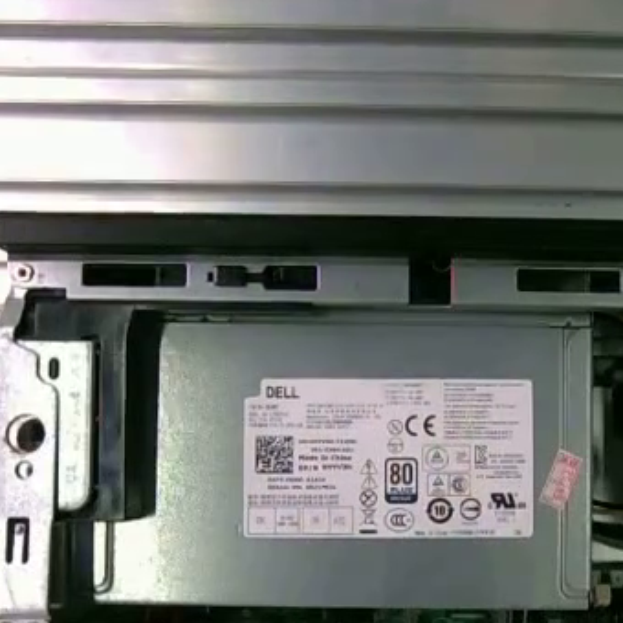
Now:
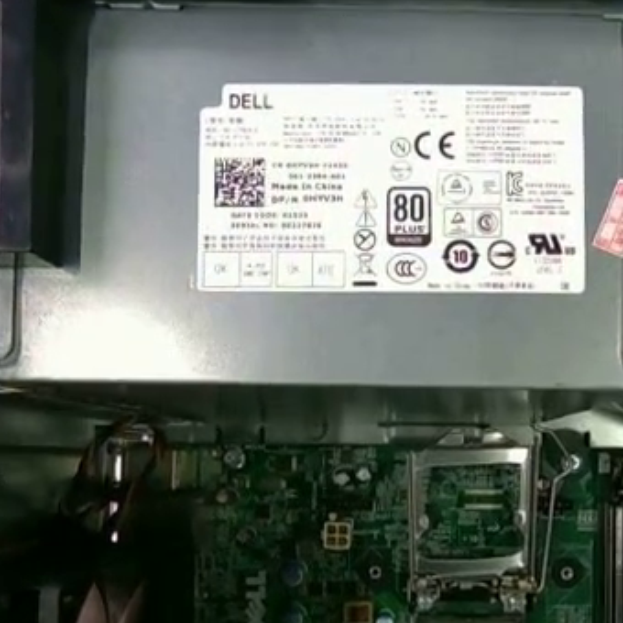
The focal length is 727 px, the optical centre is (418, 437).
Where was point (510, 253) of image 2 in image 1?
[477, 508]
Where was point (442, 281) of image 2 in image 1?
[426, 529]
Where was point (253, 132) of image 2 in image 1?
[284, 416]
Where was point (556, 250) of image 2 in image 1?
[511, 505]
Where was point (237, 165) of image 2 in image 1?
[272, 441]
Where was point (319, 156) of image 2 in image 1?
[334, 434]
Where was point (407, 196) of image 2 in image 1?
[400, 465]
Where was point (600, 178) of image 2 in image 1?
[544, 450]
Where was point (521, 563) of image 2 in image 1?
out of view
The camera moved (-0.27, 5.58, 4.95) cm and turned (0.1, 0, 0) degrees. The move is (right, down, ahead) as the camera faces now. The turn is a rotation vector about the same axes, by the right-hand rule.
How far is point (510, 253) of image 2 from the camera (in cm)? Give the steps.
Match in image 1: (477, 508)
Lens distortion: small
Without the rotation = (477, 508) rotated by (-0.1, 0, 0) degrees = (477, 509)
Shift in y = 509 - 253 = 256 px
Pixels from centre = 509 - 437 = 72 px
Depth = (focal length * move down - pixels from centre * move ahead) / shift = (727 * 5.58 - 72 * 4.95) / 256 = (4056.66 - 356.4) / 256 = 3700.26 / 256 = 14.5 cm
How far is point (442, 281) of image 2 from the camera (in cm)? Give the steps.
Match in image 1: (426, 529)
Lens distortion: small
Without the rotation = (426, 529) rotated by (-0.1, 0, 0) degrees = (426, 530)
Shift in y = 530 - 281 = 249 px
Pixels from centre = 530 - 437 = 93 px
Depth = (focal length * move down - pixels from centre * move ahead) / shift = (727 * 5.58 - 93 * 4.95) / 249 = (4056.66 - 460.35) / 249 = 3596.31 / 249 = 14.4 cm
